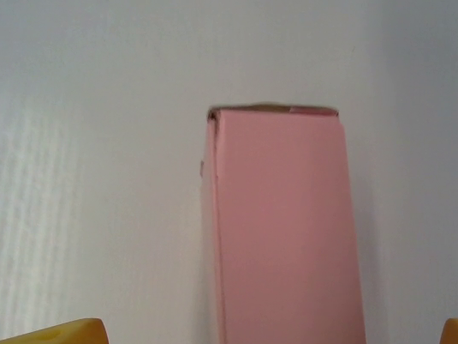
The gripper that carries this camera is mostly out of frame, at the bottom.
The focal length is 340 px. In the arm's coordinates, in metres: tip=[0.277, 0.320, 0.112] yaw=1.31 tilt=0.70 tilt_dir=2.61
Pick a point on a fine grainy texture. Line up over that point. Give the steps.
Fine grainy texture: pixel (436, 85)
Going straight down, the gripper lands at: (278, 332)
Offset right in the picture ≈ 0.139 m
Offset up in the picture ≈ 0.150 m
Picture right, in the arm's axes = (cos(yaw), sin(yaw)) = (cos(1.31), sin(1.31)) = (0.258, 0.966)
Picture up, in the arm's axes = (-sin(yaw), cos(yaw)) = (-0.966, 0.258)
Move = offset right × picture right + offset up × picture up = 0.139 × (0.258, 0.966) + 0.150 × (-0.966, 0.258) = (-0.109, 0.173) m
New position = tip + move = (0.277, 0.320) + (-0.109, 0.173) = (0.168, 0.493) m
Distance to move = √((-0.109)² + 0.173²) = 0.204 m
Lined up already (within 0.02 m)? 0.204 ≥ 0.02, so no
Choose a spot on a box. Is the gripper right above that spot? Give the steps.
Box: pixel (282, 262)
Going straight down, the gripper lands at: (278, 332)
Offset right in the picture ≈ 0.001 m
Offset up in the picture ≈ 0.020 m
Picture right, in the arm's axes = (cos(yaw), sin(yaw)) = (cos(1.31), sin(1.31)) = (0.258, 0.966)
Picture up, in the arm's axes = (-sin(yaw), cos(yaw)) = (-0.966, 0.258)
Move = offset right × picture right + offset up × picture up = 0.001 × (0.258, 0.966) + 0.020 × (-0.966, 0.258) = (-0.019, 0.006) m
New position = tip + move = (0.277, 0.320) + (-0.019, 0.006) = (0.258, 0.326) m
Distance to move = √((-0.019)² + 0.006²) = 0.01992 m
Lined up (within 0.02 m)? 0.01992 < 0.02, so yes
